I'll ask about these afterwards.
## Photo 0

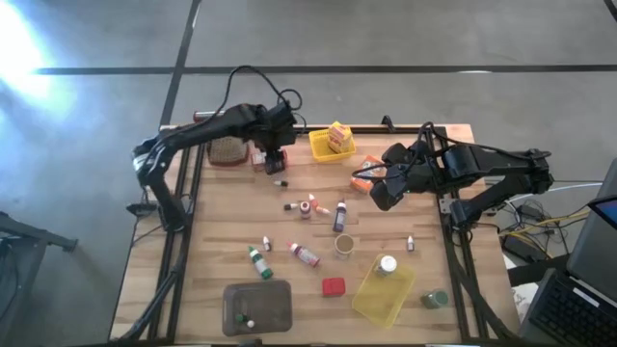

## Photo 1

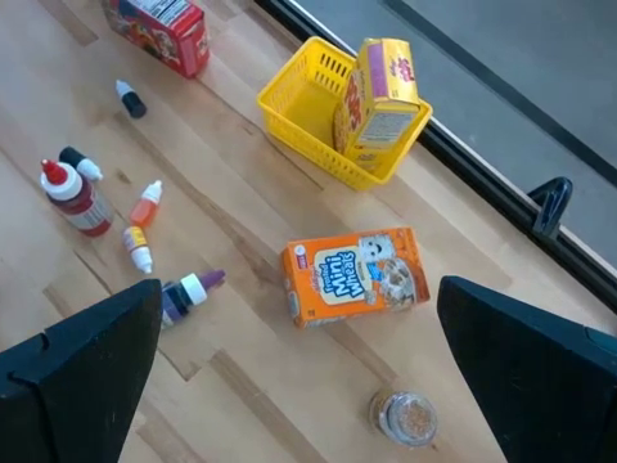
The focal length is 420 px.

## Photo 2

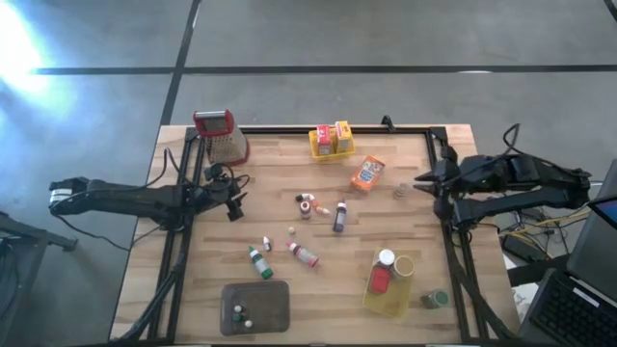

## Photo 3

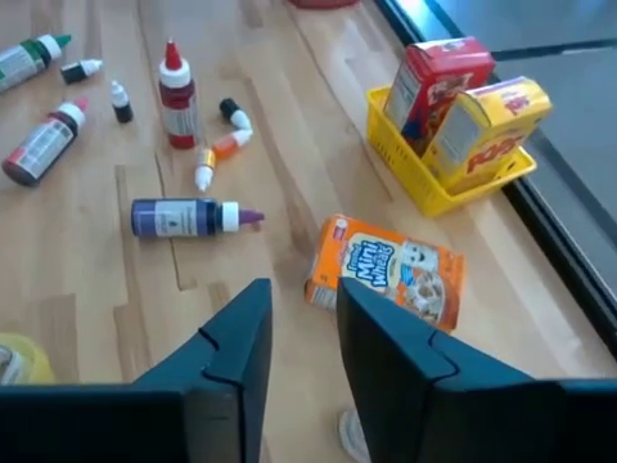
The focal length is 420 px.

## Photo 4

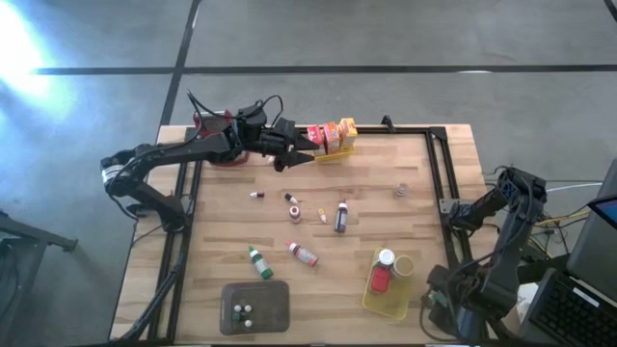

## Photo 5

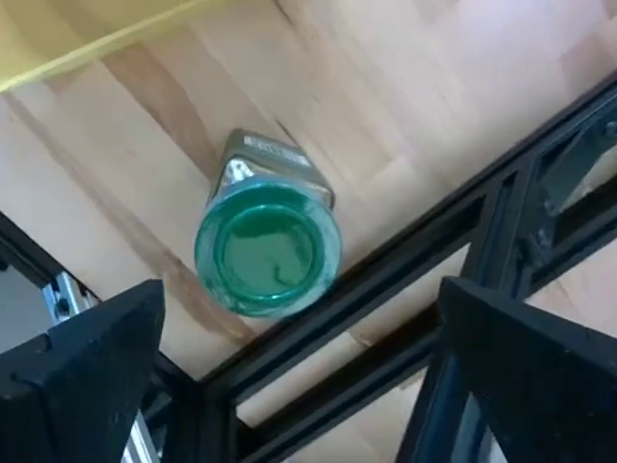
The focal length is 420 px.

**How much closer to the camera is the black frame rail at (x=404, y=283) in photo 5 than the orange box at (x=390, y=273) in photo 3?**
110 mm.

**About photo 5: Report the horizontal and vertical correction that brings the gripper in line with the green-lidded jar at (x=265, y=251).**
13 mm left, 3 mm up.

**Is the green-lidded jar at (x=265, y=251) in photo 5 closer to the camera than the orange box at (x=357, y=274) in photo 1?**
Yes.

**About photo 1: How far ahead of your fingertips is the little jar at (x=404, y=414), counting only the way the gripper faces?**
159 mm.

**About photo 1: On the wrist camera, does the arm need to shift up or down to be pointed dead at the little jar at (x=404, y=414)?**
Down.

